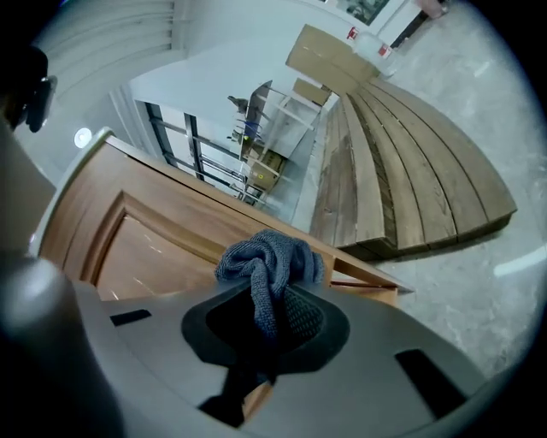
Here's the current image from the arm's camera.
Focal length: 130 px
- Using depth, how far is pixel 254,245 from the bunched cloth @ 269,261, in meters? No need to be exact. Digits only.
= 0.02
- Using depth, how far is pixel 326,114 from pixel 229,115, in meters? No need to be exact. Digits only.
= 1.71
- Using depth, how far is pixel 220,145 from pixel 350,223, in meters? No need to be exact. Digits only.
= 3.72
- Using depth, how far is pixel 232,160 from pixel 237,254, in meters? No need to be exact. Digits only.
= 3.84
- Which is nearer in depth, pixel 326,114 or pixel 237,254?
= pixel 237,254
